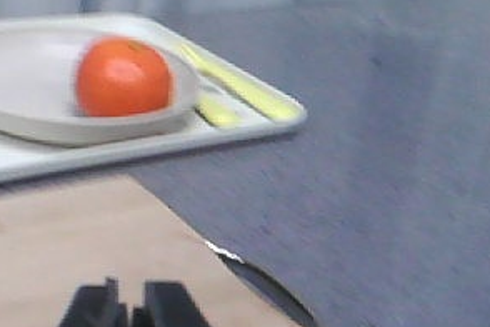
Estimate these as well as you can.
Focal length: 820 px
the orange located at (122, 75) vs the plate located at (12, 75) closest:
the orange
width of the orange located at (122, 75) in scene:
6.5 centimeters
